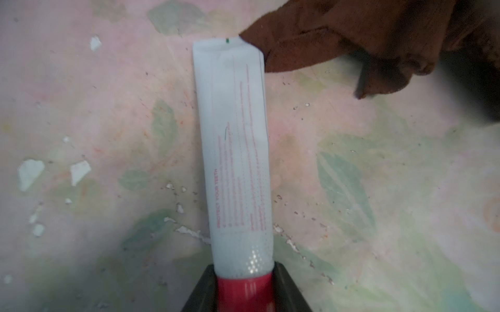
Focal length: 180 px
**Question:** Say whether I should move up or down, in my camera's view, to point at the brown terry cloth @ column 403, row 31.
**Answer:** Up.

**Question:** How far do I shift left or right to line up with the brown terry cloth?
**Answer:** 8.5 centimetres right.

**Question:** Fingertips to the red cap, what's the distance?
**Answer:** 1.8 centimetres.

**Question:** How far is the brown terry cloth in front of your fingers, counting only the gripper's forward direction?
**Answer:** 5.1 centimetres.

